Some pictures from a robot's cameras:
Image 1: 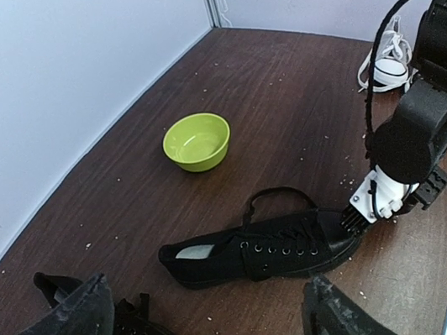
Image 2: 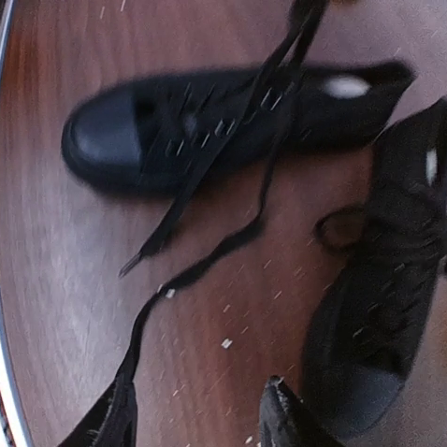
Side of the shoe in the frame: right.
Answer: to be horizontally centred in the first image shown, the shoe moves left.
